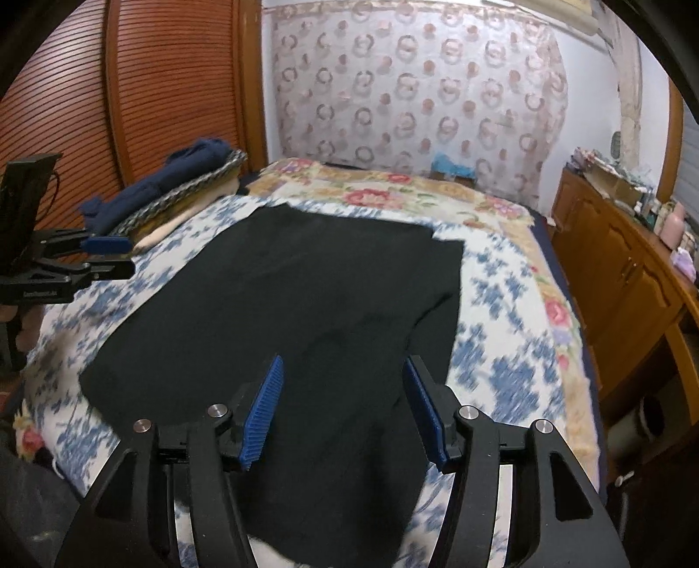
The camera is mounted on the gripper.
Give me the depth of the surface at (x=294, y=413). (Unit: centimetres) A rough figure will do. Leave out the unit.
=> 15
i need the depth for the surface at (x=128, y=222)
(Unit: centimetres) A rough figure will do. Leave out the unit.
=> 29
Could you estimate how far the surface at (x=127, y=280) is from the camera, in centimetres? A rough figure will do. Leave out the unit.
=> 27
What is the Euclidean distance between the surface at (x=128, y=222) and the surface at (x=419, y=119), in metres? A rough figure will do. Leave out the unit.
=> 1.92
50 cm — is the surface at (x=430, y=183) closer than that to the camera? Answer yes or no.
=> no
